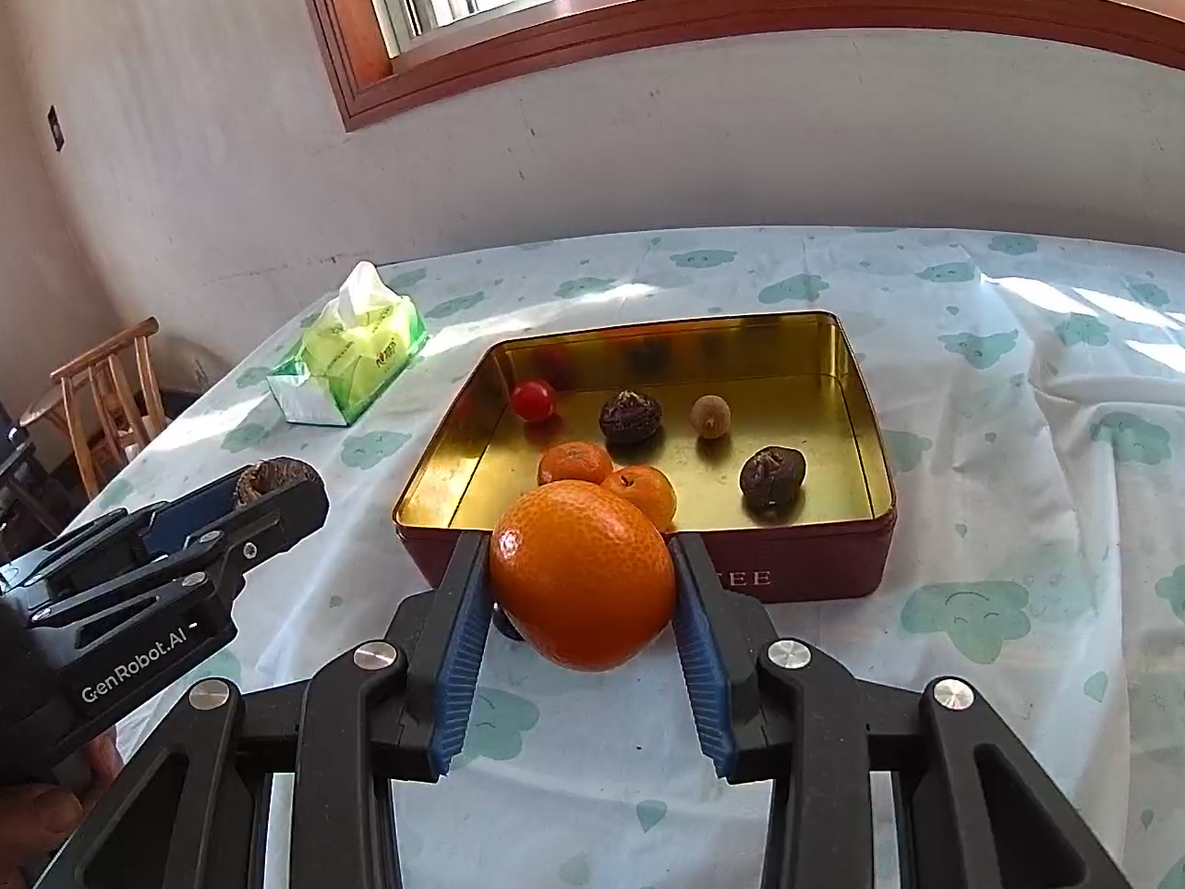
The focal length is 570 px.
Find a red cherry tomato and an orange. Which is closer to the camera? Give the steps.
Red cherry tomato: at (533, 396), depth ≈ 37.9 cm
Orange: at (579, 564), depth ≈ 10.0 cm
Compare the depths: 10.0 < 37.9
Closer: orange
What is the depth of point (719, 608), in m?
0.090
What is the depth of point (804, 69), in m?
0.555
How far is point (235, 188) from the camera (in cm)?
111.1
